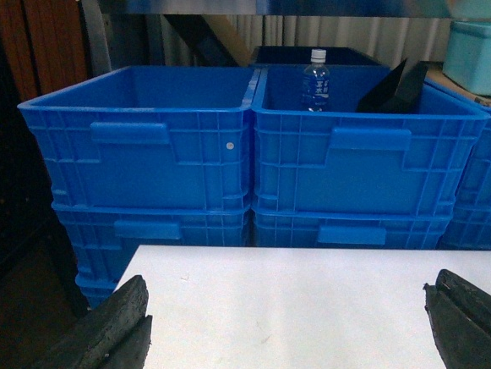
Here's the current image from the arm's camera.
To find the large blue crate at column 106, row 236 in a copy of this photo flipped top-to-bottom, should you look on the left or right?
Left
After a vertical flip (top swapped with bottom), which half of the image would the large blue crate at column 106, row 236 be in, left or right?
Left
